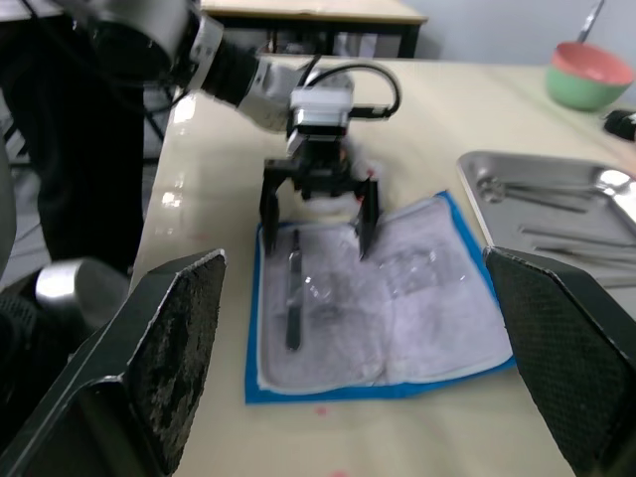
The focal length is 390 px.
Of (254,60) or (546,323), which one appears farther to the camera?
(254,60)

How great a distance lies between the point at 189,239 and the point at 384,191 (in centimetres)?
18.5

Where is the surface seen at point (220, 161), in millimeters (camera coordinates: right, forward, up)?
(-98, 398, 75)

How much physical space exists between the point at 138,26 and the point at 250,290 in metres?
0.203

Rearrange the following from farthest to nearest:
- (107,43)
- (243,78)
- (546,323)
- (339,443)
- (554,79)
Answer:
(554,79) → (243,78) → (107,43) → (339,443) → (546,323)

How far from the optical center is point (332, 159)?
33.4 centimetres

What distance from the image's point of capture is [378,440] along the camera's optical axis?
21.0cm

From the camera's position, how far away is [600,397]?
6.1cm

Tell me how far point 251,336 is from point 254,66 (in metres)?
0.238

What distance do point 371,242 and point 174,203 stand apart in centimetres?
17.8

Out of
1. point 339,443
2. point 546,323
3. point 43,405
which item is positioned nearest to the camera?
point 43,405

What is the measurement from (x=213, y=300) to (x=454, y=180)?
0.369 meters

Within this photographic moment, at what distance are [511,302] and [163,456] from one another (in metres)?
0.075

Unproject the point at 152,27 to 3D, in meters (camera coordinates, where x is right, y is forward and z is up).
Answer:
(-0.118, 0.278, 0.150)

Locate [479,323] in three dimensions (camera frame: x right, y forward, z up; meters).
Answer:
(0.109, 0.259, -0.059)

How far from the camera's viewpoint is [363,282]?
0.939 feet

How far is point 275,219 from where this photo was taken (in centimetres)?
31.8

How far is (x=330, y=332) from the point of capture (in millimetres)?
253

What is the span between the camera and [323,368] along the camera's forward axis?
236mm

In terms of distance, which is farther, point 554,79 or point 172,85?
point 554,79

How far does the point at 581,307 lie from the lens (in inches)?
2.56

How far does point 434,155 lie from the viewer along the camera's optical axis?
448 millimetres

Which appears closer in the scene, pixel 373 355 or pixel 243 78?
pixel 373 355
